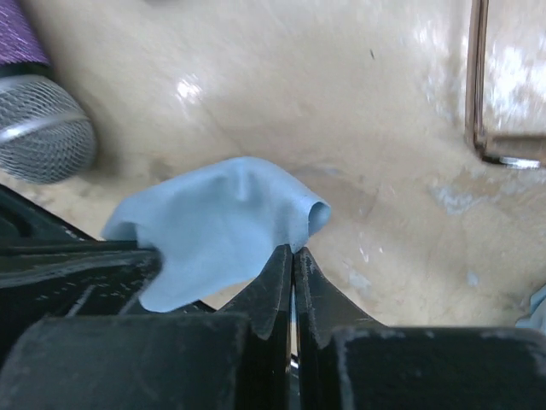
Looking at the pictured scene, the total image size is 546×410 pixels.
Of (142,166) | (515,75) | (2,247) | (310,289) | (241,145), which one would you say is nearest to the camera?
(310,289)

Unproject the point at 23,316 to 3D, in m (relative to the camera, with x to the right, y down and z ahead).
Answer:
(-0.081, 0.036, 0.124)

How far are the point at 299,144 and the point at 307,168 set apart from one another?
1.3 cm

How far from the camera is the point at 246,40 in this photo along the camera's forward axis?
0.185 metres

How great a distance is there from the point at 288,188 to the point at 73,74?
156 millimetres

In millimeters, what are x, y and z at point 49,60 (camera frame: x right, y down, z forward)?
(-128, -83, 220)

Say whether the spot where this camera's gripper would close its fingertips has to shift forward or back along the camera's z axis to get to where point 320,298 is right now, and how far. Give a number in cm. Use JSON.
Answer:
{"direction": "back", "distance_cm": 5.8}

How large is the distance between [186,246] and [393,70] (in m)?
0.127

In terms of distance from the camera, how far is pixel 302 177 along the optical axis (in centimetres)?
20.0

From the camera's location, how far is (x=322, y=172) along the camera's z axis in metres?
0.196

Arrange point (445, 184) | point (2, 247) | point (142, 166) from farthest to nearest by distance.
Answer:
point (142, 166), point (445, 184), point (2, 247)

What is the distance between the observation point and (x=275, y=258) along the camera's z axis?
0.405 ft

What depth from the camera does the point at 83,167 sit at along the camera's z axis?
21.2cm

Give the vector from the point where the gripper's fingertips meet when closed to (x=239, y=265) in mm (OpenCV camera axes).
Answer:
(-24, 1, 34)

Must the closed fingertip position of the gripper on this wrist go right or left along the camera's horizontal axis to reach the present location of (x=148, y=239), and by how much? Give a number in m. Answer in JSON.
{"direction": "left", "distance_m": 0.064}

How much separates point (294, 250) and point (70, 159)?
0.450ft

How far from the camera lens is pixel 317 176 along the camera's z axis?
19.8 centimetres

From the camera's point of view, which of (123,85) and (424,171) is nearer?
(424,171)

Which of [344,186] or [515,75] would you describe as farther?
[344,186]

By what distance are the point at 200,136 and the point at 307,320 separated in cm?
15.4

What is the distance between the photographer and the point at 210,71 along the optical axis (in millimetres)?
195

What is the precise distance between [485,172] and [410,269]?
6.4cm

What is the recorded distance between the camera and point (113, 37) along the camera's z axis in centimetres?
20.4

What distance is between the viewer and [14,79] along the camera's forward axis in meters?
0.189

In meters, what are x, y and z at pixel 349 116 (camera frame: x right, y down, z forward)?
(0.038, -0.044, 0.182)

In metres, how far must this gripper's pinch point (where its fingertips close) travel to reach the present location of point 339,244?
0.067
